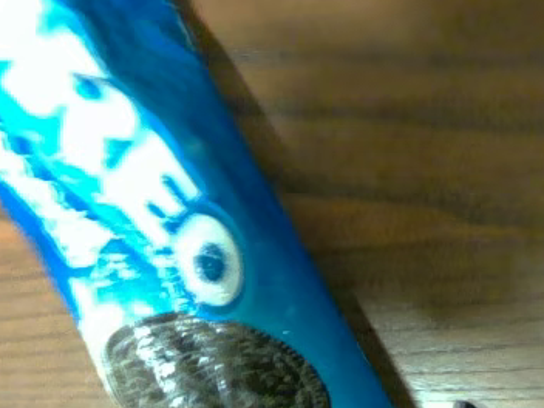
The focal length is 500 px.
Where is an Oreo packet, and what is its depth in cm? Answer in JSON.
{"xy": [73, 95], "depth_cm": 8.9}
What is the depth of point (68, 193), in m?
0.093
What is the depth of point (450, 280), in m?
0.117
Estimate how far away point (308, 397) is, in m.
0.099
